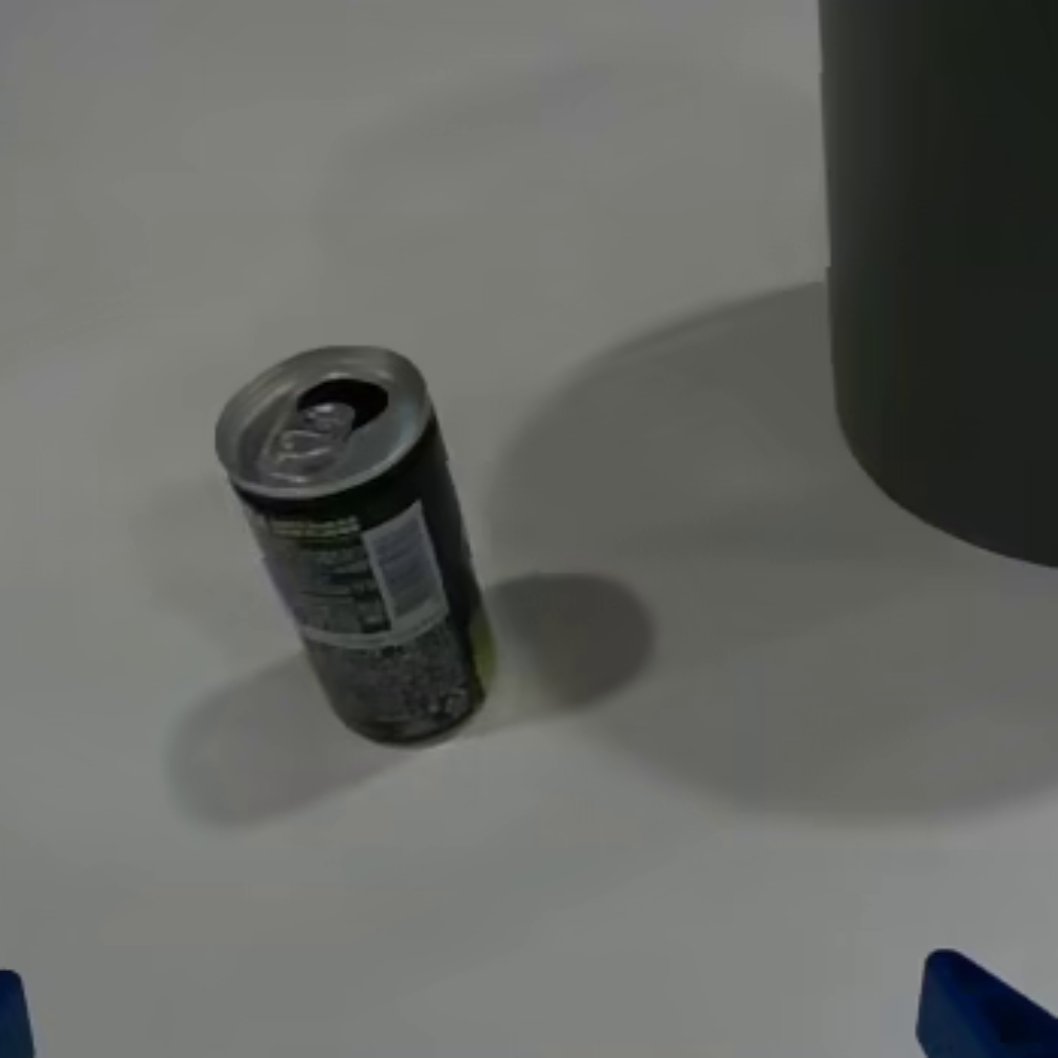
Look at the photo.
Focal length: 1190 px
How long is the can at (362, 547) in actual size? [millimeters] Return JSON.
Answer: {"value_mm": 113}
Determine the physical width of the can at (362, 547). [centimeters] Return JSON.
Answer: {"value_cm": 5.1}
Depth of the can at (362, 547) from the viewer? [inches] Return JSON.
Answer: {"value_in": 11.1}
